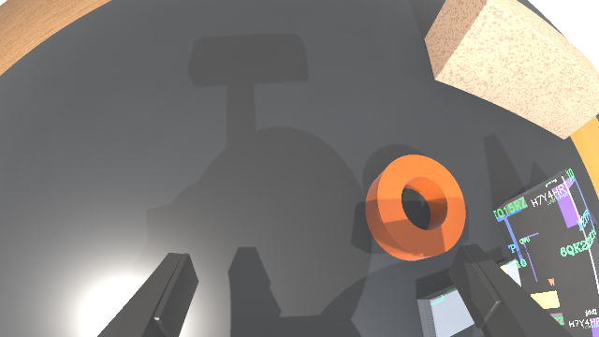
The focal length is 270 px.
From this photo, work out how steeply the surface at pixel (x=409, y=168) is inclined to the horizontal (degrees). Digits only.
0
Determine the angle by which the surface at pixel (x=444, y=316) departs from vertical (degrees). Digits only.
90
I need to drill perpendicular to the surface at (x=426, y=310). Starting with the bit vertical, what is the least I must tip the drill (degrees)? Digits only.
90
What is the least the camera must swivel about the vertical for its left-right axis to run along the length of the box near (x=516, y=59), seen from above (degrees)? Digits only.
9
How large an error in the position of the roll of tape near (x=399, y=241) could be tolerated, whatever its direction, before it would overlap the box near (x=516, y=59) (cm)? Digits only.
10.3
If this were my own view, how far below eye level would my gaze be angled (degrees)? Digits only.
64
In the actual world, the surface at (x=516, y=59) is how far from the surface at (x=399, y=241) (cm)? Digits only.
19.1
